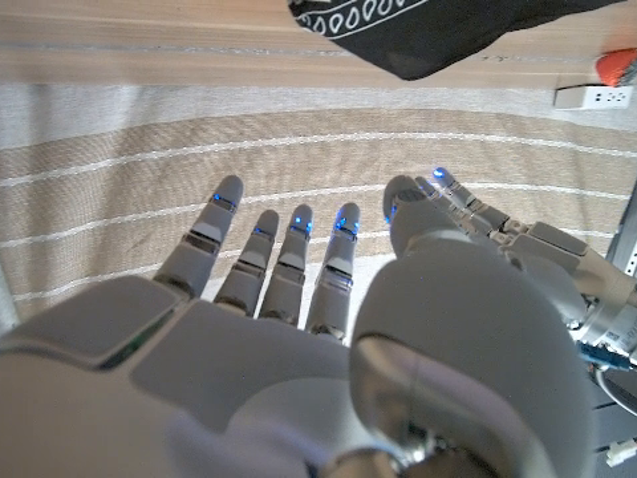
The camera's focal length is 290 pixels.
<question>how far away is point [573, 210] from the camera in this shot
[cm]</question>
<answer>83.0 cm.</answer>
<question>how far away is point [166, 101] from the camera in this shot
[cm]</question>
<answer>55.8 cm.</answer>
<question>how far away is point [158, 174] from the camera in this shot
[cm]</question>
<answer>58.6 cm.</answer>
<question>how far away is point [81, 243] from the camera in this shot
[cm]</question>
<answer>58.6 cm.</answer>
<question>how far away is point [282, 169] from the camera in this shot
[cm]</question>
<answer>63.7 cm.</answer>
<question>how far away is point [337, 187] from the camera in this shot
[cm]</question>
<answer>67.4 cm.</answer>
